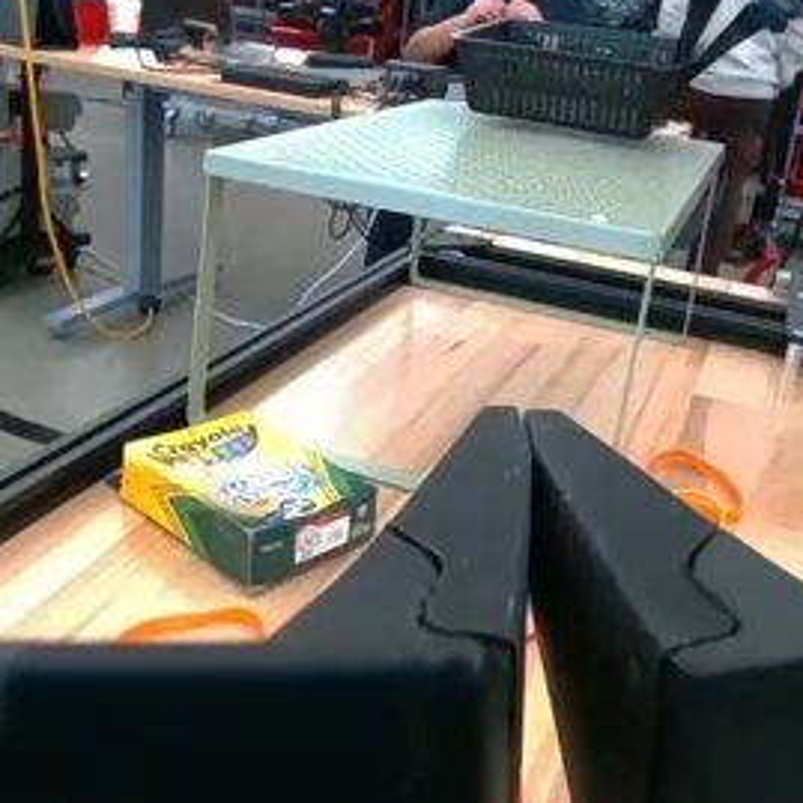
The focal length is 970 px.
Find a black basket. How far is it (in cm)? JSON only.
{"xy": [571, 76], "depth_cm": 62.8}
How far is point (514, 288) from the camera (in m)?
0.80
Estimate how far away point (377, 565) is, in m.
0.07
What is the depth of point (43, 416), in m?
2.23
